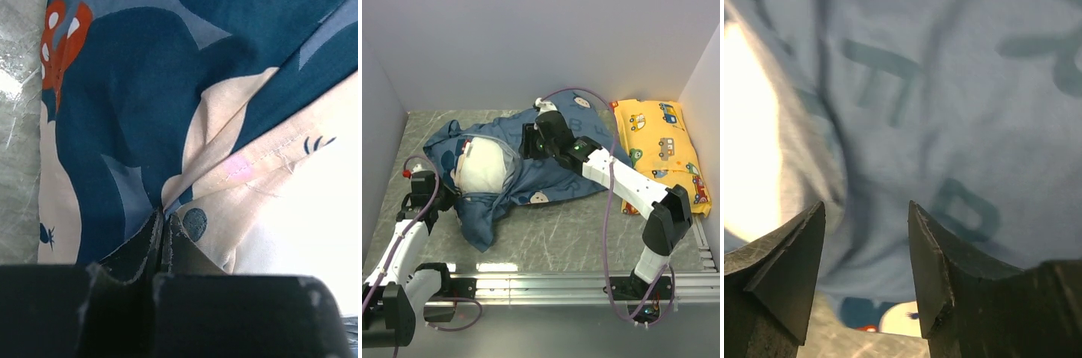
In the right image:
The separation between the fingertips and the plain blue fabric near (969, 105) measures 74 millimeters.
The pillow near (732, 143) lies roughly 137 millimeters from the fingertips.
